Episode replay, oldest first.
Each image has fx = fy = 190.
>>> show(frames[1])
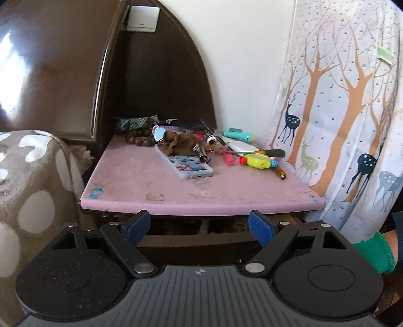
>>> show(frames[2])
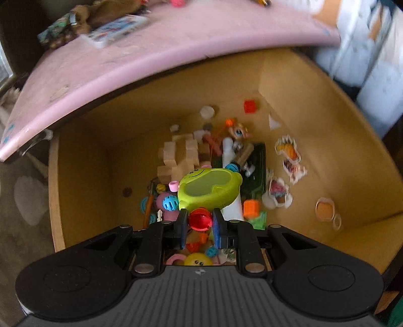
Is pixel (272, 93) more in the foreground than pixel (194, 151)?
No.
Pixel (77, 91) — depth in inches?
5.1 in.
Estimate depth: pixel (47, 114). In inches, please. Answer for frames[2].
5.0 in.
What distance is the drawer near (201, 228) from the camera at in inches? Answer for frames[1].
11.3 in.
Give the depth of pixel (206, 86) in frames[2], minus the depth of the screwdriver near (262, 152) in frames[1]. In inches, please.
-6.9 in.
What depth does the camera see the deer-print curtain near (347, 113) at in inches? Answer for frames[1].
12.4 in.
